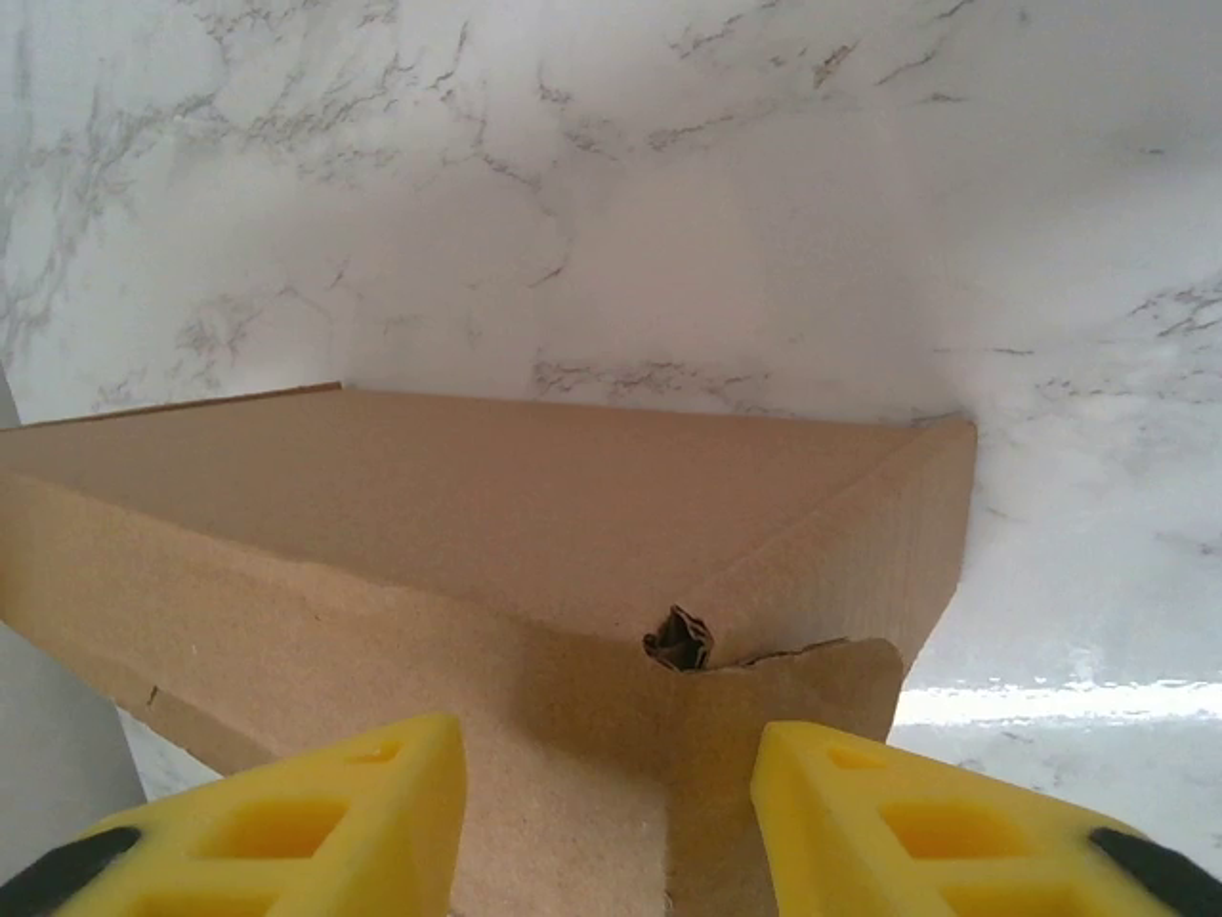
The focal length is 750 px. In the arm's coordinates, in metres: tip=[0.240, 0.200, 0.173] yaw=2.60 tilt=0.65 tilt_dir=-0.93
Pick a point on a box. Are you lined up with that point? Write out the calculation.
Box: at (573, 518)
Where the gripper would land if lowered straight down: (615, 754)
Offset right in the picture ≈ -0.034 m
Offset up in the picture ≈ 0.017 m
Picture right, in the arm's axes = (cos(yaw), sin(yaw)) = (cos(2.60), sin(2.60)) = (-0.857, 0.516)
Picture up, in the arm's axes = (-sin(yaw), cos(yaw)) = (-0.516, -0.857)
Move = offset right × picture right + offset up × picture up = -0.034 × (-0.857, 0.516) + 0.017 × (-0.516, -0.857) = (0.020, -0.032) m
New position = tip + move = (0.240, 0.200) + (0.020, -0.032) = (0.260, 0.168) m
Length of the move = √(0.020² + (-0.032)²) = 0.038 m
Lined up (within 0.02 m)? 0.038 ≥ 0.02, so no
